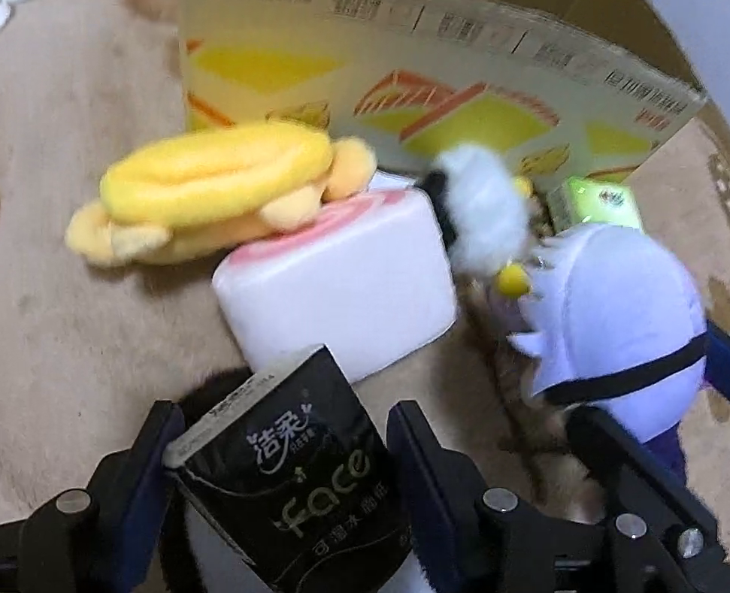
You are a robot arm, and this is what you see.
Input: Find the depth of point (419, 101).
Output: Approximately 16.0 cm.
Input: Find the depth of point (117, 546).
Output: Approximately 6.0 cm.
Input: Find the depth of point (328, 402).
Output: Approximately 10.1 cm.
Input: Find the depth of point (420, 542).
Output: Approximately 8.6 cm.
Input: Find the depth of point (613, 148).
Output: Approximately 18.2 cm.
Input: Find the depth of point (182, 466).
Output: Approximately 8.0 cm.
